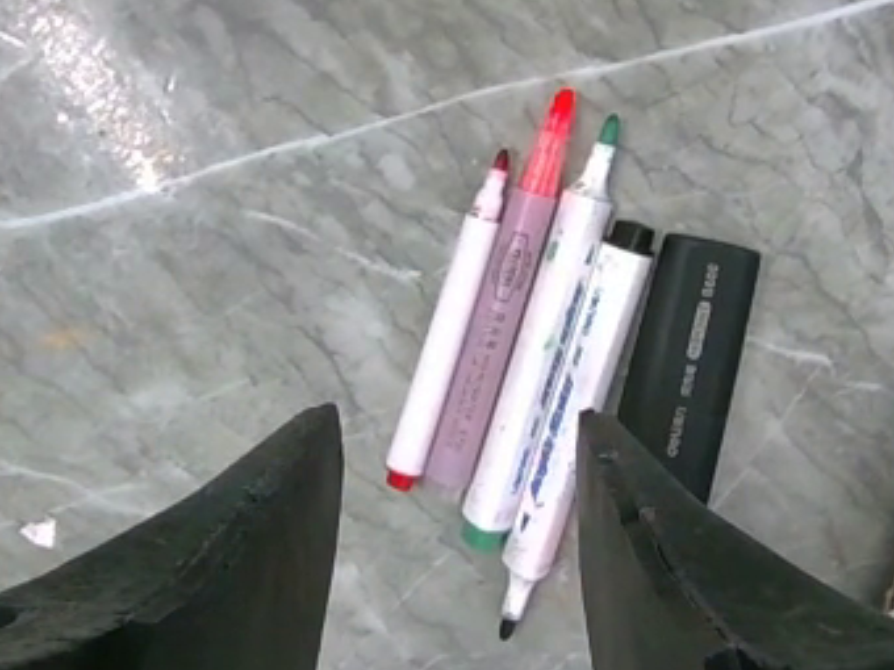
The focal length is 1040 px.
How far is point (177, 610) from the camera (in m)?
0.079
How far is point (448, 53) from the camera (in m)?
0.250
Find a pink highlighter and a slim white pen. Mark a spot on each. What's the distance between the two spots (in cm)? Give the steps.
Pink highlighter: at (532, 206), depth ≈ 24.7 cm
Slim white pen: at (445, 340), depth ≈ 25.3 cm
Difference in the image plane ≈ 3.8 cm
Depth difference = 25.3 - 24.7 = 0.6 cm
Straight-line distance = √(difference in the image plane² + depth difference²) = √(3.8² + 0.6²) = 3.8 cm
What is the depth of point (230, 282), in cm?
26.0
